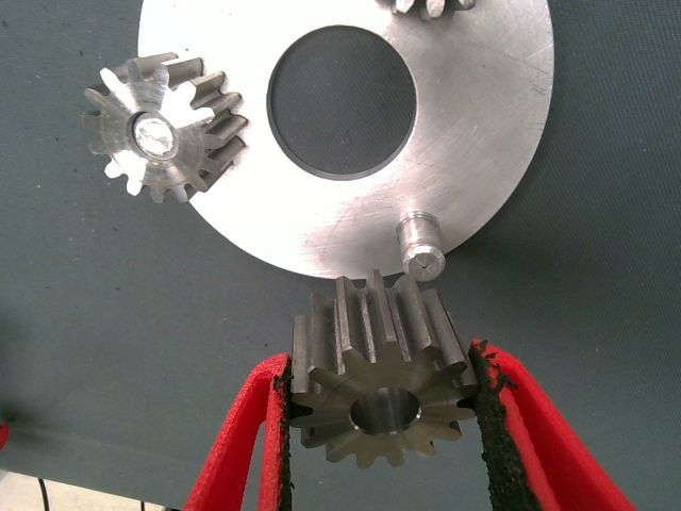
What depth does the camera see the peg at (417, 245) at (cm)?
around 13.9 centimetres
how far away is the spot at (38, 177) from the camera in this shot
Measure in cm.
around 16.2 centimetres
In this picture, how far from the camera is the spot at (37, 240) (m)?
around 0.176 metres
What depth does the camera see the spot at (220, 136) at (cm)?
around 11.7 centimetres
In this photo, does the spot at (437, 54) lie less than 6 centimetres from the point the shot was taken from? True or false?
false
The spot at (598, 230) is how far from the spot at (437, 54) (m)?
around 0.096 metres
